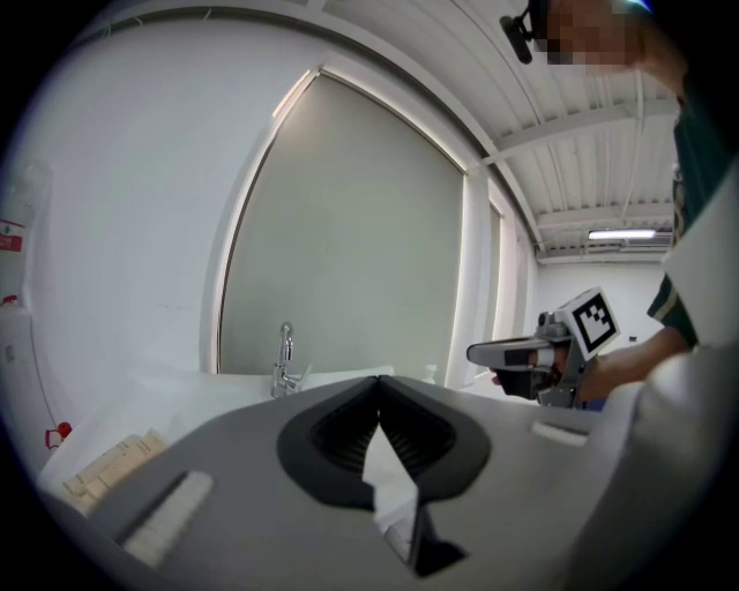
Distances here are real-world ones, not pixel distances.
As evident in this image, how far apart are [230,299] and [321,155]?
2.533 feet

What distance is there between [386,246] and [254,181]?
69.6 centimetres

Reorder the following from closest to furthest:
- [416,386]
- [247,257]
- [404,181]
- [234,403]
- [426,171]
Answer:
1. [416,386]
2. [234,403]
3. [247,257]
4. [404,181]
5. [426,171]

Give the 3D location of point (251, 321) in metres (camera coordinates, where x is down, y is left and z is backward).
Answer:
(0.102, 0.459, -0.586)

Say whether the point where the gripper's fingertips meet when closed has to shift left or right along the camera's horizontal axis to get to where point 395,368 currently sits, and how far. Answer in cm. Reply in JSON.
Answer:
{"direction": "right", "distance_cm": 13.8}

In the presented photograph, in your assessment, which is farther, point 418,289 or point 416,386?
point 418,289

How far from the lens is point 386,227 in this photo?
921mm

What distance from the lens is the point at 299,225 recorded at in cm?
67.6

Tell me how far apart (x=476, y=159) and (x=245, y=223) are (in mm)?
1931

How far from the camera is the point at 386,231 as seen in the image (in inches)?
36.30

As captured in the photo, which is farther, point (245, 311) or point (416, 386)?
point (245, 311)

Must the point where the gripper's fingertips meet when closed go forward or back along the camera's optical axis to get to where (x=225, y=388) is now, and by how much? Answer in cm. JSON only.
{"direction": "forward", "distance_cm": 27.8}

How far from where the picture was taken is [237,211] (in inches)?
20.91

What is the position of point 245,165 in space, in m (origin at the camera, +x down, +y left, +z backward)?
(-0.446, 0.432, -0.438)

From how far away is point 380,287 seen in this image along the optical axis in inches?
35.89

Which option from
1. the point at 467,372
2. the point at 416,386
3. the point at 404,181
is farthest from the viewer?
the point at 467,372

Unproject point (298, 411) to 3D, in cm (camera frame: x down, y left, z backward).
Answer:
(5.2, 3.2, -6.5)

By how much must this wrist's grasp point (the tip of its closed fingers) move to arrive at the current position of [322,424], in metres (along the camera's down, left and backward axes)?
(-0.001, 0.027, 0.051)

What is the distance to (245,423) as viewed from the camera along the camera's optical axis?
0.051 m

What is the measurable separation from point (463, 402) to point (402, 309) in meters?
0.948

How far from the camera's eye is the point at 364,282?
0.855m

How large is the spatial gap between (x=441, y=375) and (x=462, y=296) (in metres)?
0.686

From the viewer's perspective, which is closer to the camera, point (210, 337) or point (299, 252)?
point (210, 337)

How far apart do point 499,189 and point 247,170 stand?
7.676ft

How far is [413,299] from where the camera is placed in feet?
3.471

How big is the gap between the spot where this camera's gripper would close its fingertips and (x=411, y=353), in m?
1.044

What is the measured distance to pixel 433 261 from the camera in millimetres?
1158
